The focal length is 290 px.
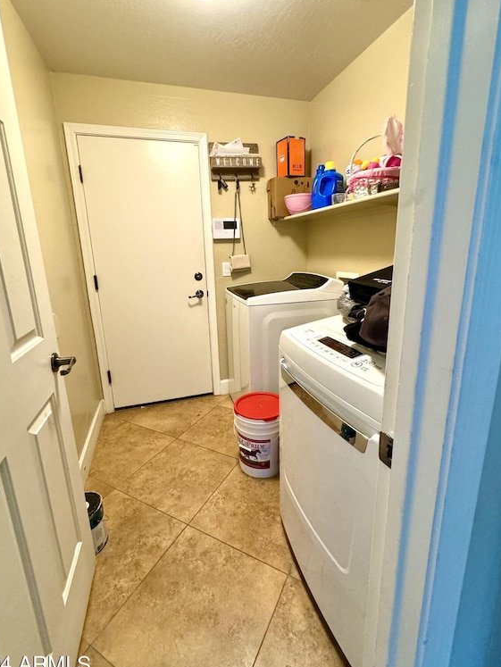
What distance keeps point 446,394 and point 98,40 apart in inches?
94.6

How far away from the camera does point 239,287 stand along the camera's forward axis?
2361mm

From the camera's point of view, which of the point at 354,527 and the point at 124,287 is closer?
the point at 354,527

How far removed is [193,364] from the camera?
8.66 feet

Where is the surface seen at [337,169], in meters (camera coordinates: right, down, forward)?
(0.65, -1.24, 2.16)

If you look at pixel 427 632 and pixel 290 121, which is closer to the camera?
pixel 427 632

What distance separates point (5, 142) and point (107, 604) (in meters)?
1.62

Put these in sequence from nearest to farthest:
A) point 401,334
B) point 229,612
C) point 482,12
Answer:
point 482,12
point 401,334
point 229,612

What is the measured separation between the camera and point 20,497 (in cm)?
75

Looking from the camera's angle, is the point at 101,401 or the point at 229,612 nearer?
the point at 229,612

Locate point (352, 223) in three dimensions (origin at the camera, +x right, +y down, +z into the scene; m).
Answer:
(0.73, -0.79, 2.08)

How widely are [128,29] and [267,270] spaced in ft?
5.79

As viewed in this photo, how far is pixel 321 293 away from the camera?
211 centimetres

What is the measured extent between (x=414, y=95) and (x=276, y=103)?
2.47 meters

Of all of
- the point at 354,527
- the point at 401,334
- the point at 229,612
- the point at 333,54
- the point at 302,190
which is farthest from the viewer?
the point at 302,190

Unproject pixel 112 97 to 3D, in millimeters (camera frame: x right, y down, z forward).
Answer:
(-972, -1671, 1987)

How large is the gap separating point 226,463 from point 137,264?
1600mm

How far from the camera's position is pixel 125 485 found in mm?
1757

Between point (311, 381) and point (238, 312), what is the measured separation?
4.46 ft

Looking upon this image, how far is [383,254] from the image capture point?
1851mm

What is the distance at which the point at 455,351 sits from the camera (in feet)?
1.29

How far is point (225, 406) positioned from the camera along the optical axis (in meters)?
2.56

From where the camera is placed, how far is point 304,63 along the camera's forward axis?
188cm
